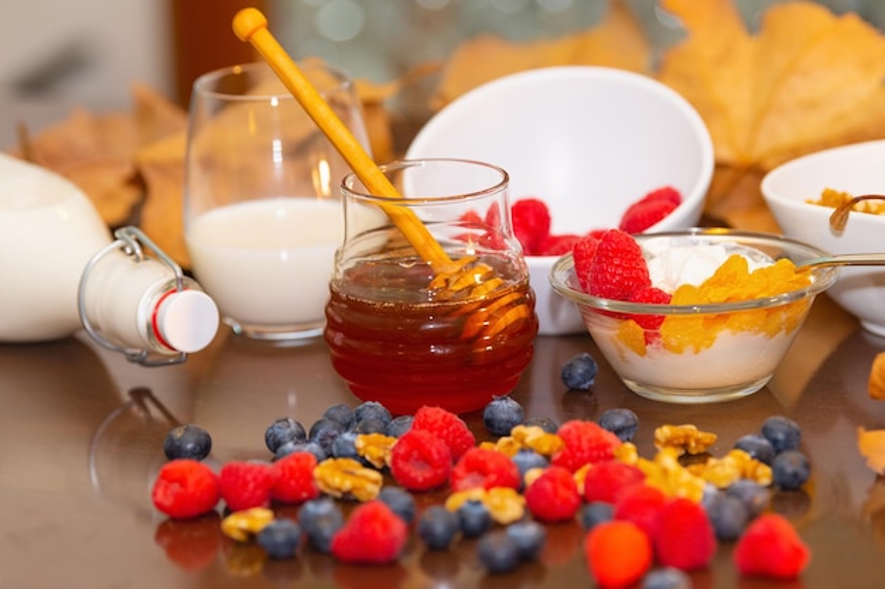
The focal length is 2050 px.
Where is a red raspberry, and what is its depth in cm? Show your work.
Location: (371, 536)
Opposite edges: (332, 551), (403, 521)
Size in the image = sqrt((403 - 332)**2 + (551 - 521)**2) = 77 px
Real size ~ 2.3 cm
Depth = focal length * real size / size in the image = 2050 * 2.3 / 77 = 61.2 cm
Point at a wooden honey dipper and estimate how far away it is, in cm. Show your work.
Location: (375, 178)
Opposite edges: (236, 14), (505, 328)
Size in the image = sqrt((505 - 236)**2 + (328 - 14)**2) = 413 px
Real size ~ 14.6 cm
Depth = focal length * real size / size in the image = 2050 * 14.6 / 413 = 72.5 cm
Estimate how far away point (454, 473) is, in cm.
65.0
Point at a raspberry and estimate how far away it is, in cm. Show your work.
Location: (771, 550)
Opposite edges: (738, 543), (810, 557)
Size in the image = sqrt((810 - 738)**2 + (557 - 543)**2) = 73 px
Real size ~ 2.1 cm
Depth = focal length * real size / size in the image = 2050 * 2.1 / 73 = 59.0 cm
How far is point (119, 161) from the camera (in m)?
0.990
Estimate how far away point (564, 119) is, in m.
0.875
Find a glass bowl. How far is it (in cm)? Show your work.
Location: (703, 328)
Opposite edges: (595, 339), (833, 283)
Size in the image = sqrt((833 - 595)**2 + (339 - 283)**2) = 244 px
Real size ~ 8.4 cm
Depth = focal length * real size / size in the image = 2050 * 8.4 / 244 = 70.6 cm
